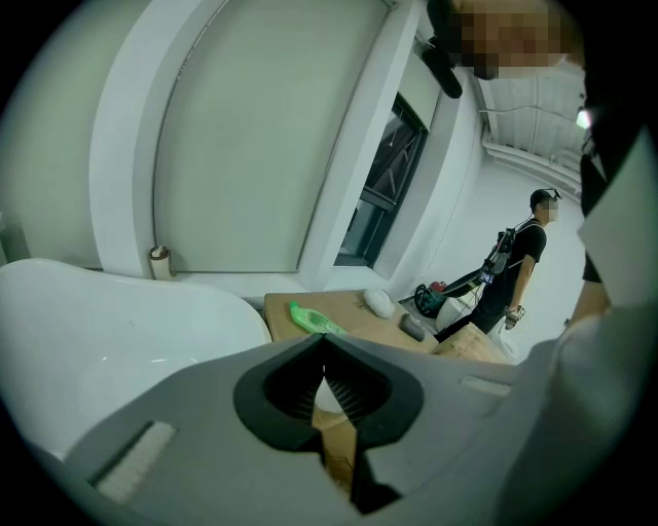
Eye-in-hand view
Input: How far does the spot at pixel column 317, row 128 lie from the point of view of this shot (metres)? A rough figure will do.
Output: 0.62 m
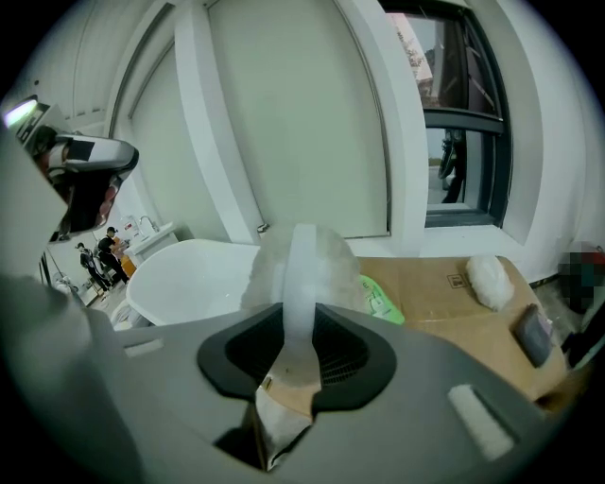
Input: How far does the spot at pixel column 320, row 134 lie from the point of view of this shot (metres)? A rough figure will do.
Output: 0.60 m
